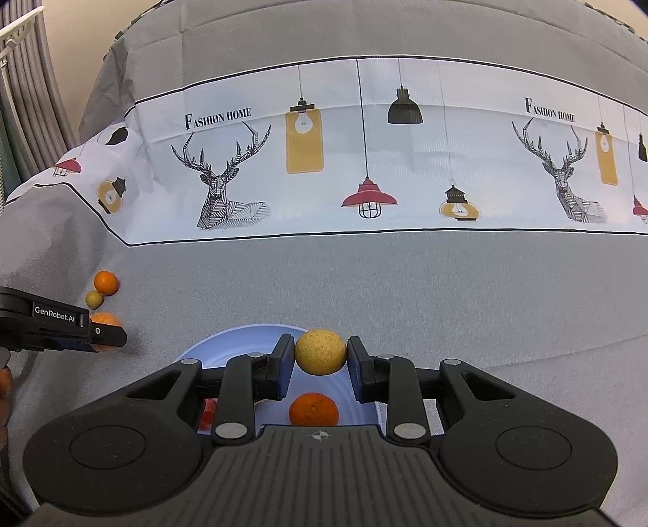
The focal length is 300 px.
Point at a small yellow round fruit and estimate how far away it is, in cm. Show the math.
Location: (320, 350)
Edge pixels: (320, 329), (320, 375)
Size in pixels = 375 − 329 = 46 px
Actual size ≈ 2.1 cm
Distance = focal length × actual size / size in pixels = 300 × 2.1 / 46 = 13.7 cm
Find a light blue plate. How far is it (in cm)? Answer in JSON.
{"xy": [226, 344], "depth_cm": 27.2}
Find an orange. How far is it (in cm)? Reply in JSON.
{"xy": [311, 408], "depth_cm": 20.8}
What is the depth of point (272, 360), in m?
0.105
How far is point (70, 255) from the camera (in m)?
0.346
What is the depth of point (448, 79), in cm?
39.9
